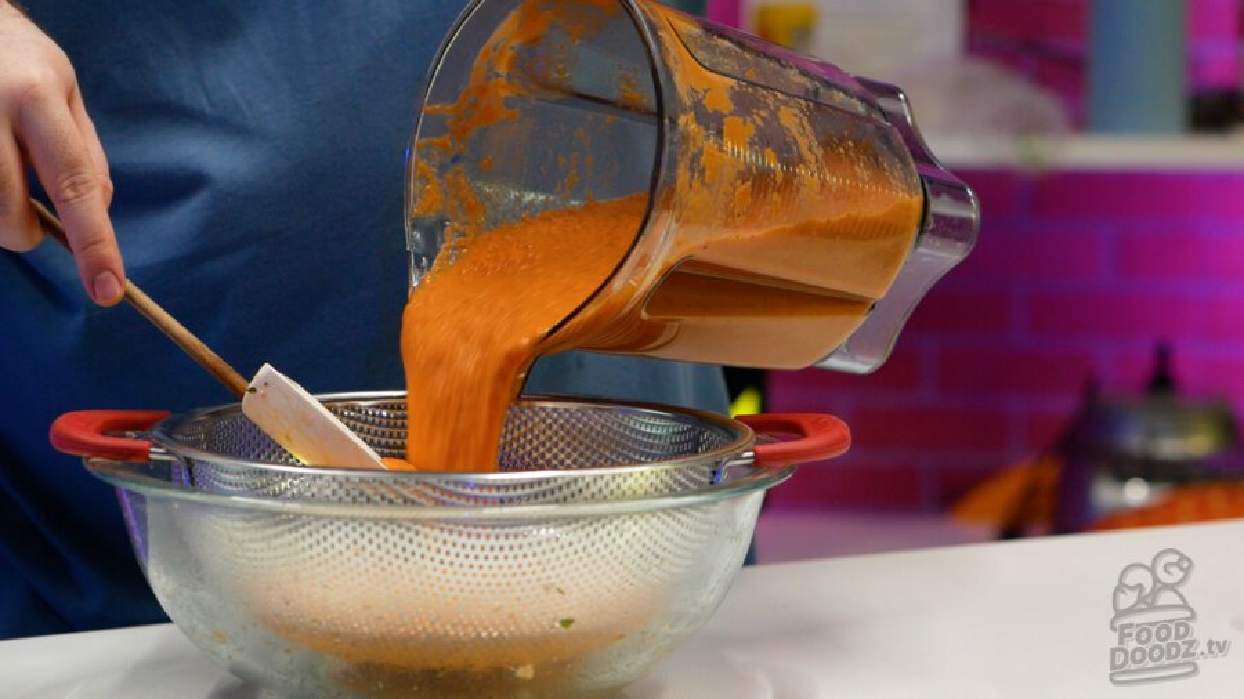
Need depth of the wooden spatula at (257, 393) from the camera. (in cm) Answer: The wooden spatula at (257, 393) sits about 86.4 cm away.
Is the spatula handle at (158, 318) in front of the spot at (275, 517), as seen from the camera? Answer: no
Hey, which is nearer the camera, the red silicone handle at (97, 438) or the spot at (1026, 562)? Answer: I'd say the red silicone handle at (97, 438).
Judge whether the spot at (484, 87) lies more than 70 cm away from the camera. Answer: yes
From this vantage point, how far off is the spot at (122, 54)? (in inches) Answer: Its depth is about 42.1 in.
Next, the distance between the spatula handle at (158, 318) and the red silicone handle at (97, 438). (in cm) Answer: Just about 9.2 cm.
